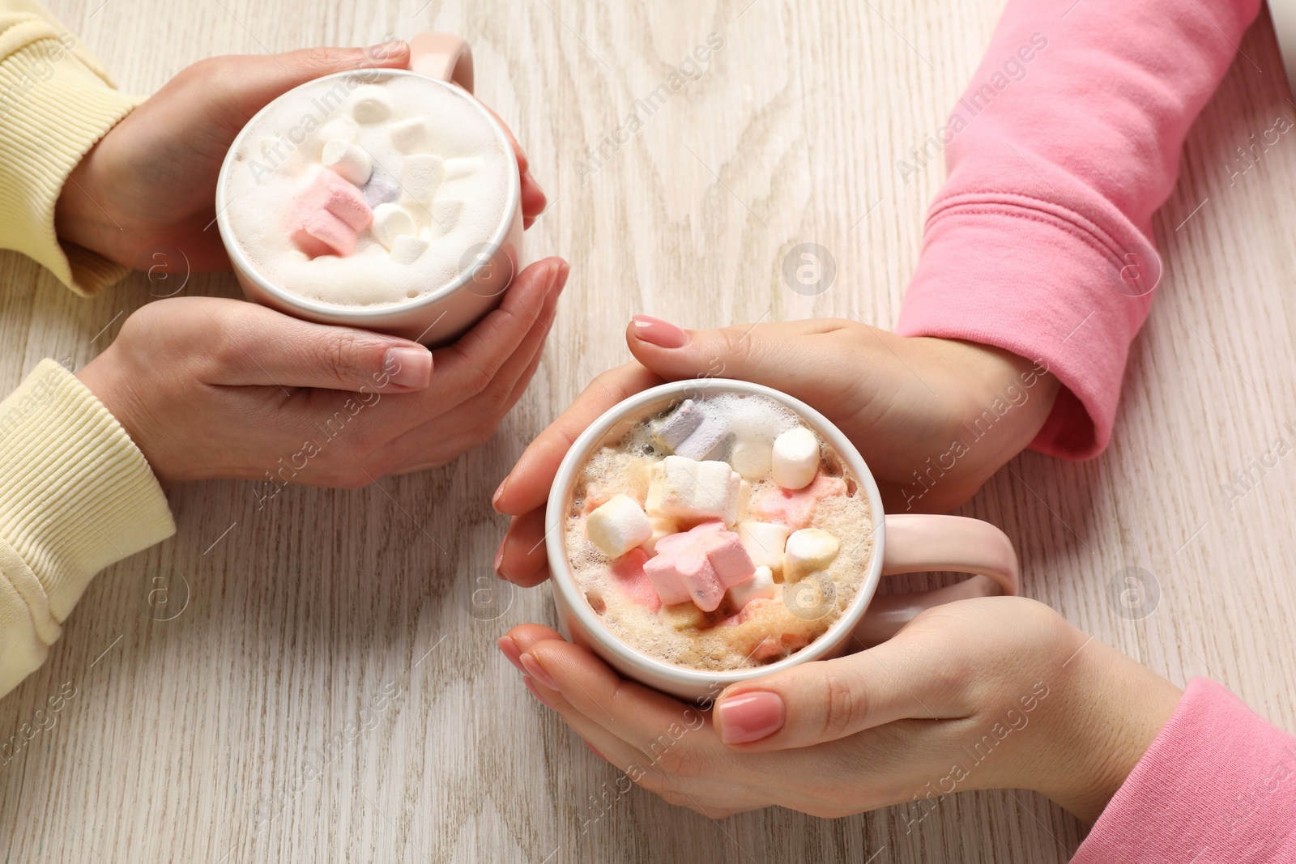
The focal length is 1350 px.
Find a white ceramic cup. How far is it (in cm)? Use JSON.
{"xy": [852, 623], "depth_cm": 35.2}
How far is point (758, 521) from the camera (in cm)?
36.6
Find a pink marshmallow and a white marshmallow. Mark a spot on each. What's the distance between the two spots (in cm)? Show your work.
Pink marshmallow: pixel (699, 566), depth ≈ 34.2 cm
White marshmallow: pixel (693, 490), depth ≈ 35.4 cm
Offset in the image plane ≈ 1.9 cm
Depth offset = 35.4 - 34.2 = 1.2 cm
Distance = sqrt(offset in the image plane^2 + depth offset^2) = sqrt(1.9^2 + 1.2^2) = 2.2 cm
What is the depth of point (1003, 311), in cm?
45.7
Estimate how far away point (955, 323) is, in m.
0.46
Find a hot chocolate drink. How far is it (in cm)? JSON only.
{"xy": [718, 533], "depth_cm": 34.8}
